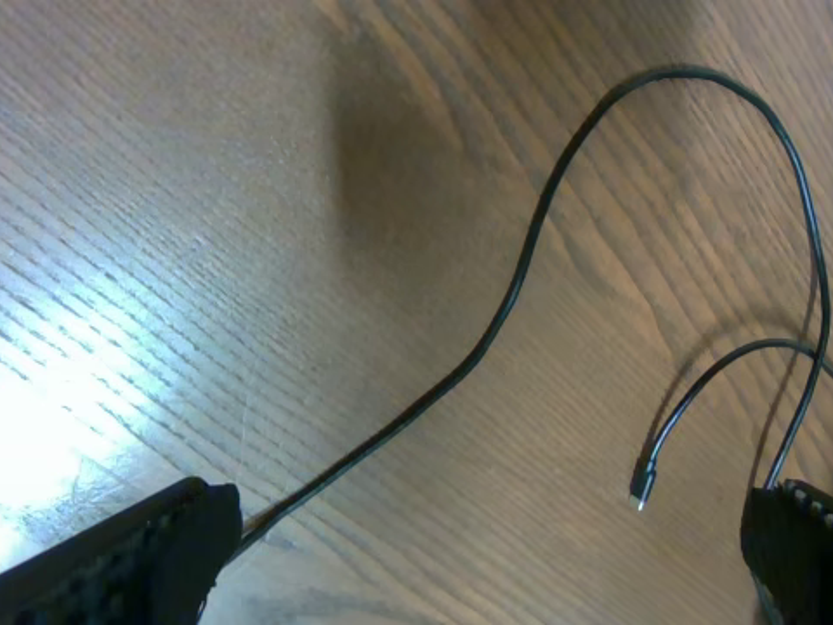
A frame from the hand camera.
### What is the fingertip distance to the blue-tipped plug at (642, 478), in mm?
242 mm in a straight line.

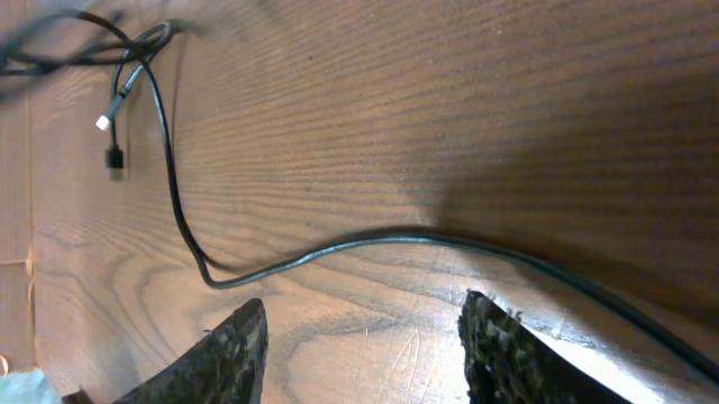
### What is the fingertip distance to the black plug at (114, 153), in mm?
366 mm in a straight line.

